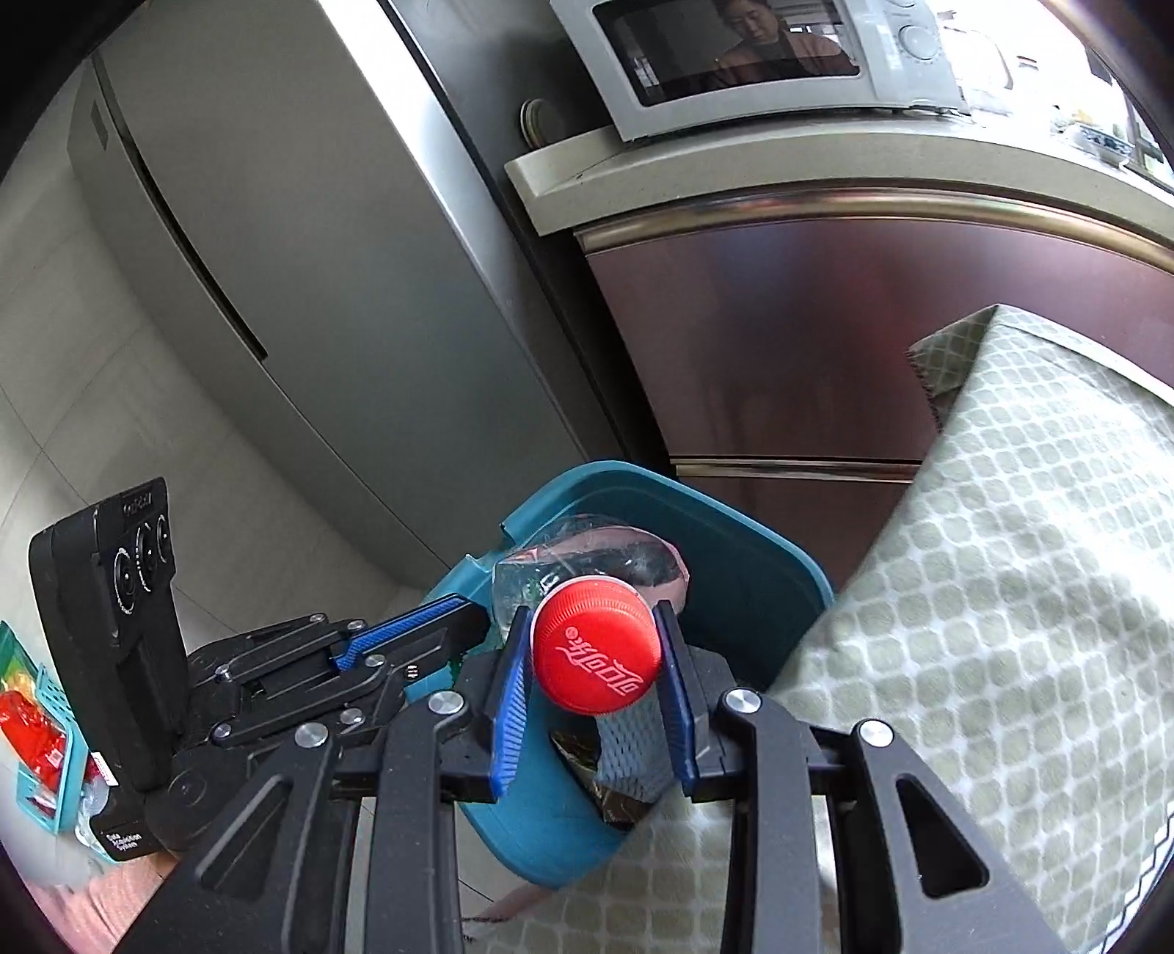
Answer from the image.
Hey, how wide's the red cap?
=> 29 millimetres
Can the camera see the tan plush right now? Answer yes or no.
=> no
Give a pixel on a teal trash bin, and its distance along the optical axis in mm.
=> column 741, row 528, 206 millimetres
